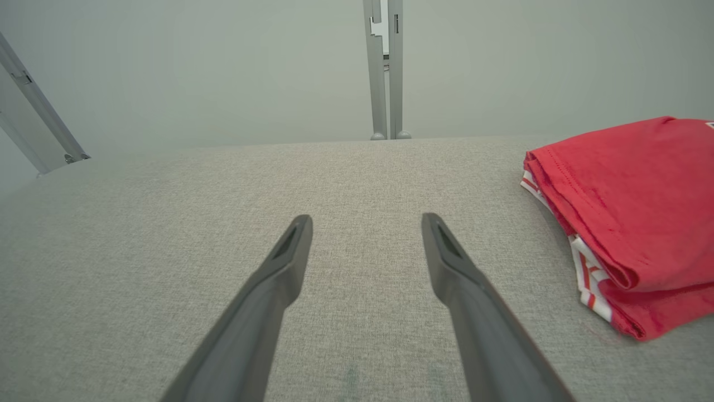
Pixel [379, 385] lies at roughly 158mm from the camera.
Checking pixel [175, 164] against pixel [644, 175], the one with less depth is pixel [644, 175].
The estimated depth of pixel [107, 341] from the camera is 194mm.
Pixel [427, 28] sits 580mm from the camera.
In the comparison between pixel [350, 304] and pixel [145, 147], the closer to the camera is pixel [350, 304].
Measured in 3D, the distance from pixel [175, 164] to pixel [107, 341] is 288mm.
